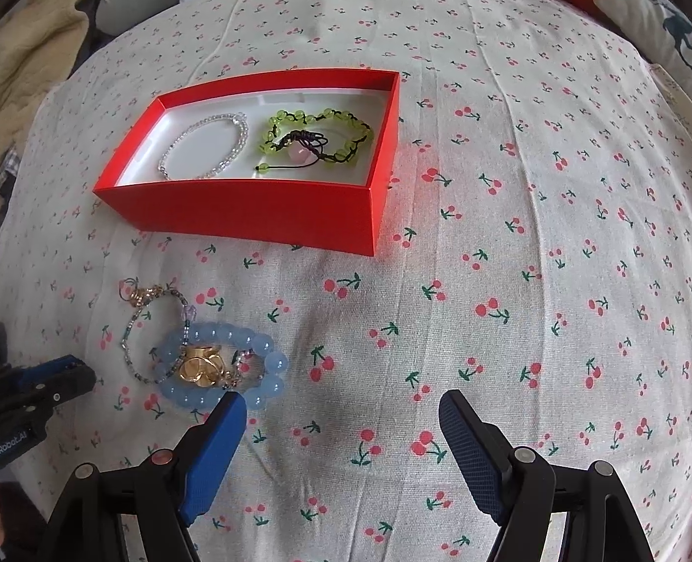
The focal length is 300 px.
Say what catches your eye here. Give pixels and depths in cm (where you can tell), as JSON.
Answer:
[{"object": "blue bead bracelet", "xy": [224, 362]}, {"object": "beige blanket", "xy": [2, 83]}, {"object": "cherry-print cloth", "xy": [538, 264], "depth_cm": 14.6}, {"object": "clear bead bracelet", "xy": [205, 147]}, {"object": "green bead bracelet", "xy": [315, 136]}, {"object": "deer-print pillow", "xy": [675, 34]}]

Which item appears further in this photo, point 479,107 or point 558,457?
point 479,107

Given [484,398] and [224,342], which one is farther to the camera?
[224,342]

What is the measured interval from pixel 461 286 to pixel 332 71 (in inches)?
5.45

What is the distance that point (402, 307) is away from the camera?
14.5 cm

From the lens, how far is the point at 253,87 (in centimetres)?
15.9

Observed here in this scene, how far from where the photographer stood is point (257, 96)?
0.528ft

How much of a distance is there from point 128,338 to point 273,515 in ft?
0.46

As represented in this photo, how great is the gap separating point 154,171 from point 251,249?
89 millimetres

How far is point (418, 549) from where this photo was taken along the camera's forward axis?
9.7 cm

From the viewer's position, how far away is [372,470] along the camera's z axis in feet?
0.38

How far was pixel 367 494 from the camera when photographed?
11.2 centimetres

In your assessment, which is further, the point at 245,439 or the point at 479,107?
the point at 479,107

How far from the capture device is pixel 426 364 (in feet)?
0.45

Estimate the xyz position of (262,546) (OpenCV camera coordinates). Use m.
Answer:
(-0.043, 0.130, 0.103)

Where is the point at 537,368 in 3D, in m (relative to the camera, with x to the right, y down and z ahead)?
(0.100, 0.043, 0.130)

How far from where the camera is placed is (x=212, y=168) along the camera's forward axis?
15.0 cm

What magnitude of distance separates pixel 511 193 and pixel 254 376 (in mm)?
182
